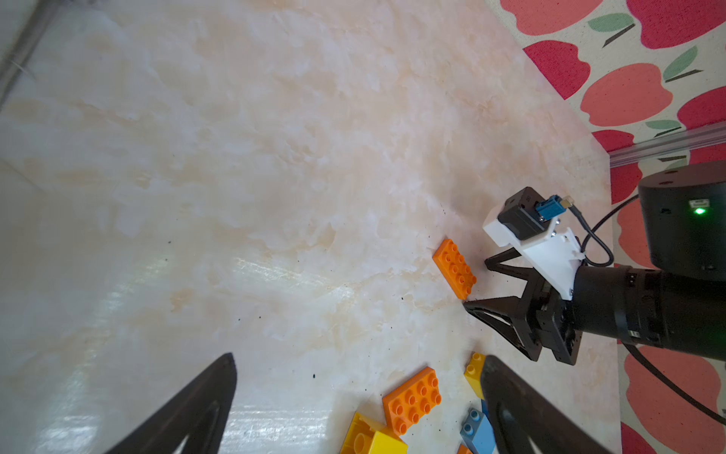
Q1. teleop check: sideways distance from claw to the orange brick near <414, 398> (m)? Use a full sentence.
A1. To line the gripper up with the orange brick near <414, 398>, it needs to move 0.054 m to the right.

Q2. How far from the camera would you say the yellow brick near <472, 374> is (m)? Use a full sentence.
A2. From where the picture was taken, the yellow brick near <472, 374> is about 0.294 m away.

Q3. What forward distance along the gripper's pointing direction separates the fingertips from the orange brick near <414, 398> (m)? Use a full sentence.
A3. Looking down the gripper's axis, the fingertips are behind the orange brick near <414, 398> by 0.082 m.

